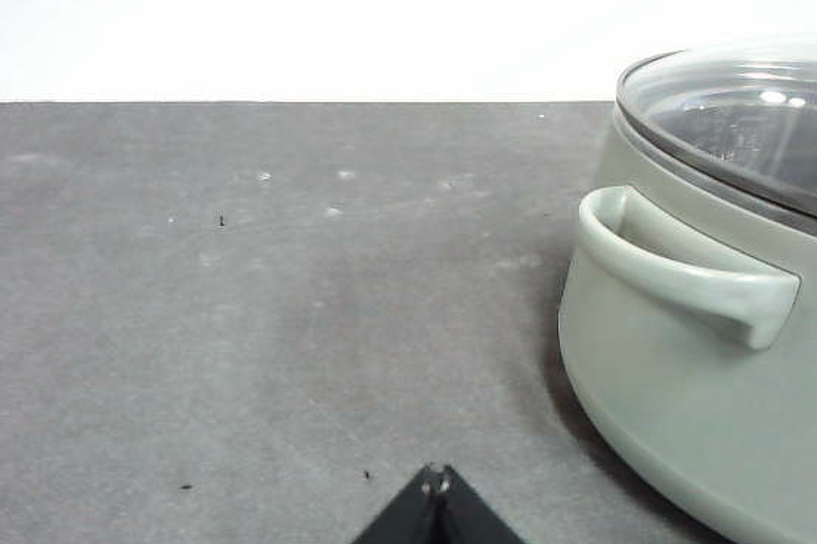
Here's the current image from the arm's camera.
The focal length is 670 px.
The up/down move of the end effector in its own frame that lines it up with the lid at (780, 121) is 0.062 m up.
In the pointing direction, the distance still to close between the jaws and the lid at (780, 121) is 0.232 m.
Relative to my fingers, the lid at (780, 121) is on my right.
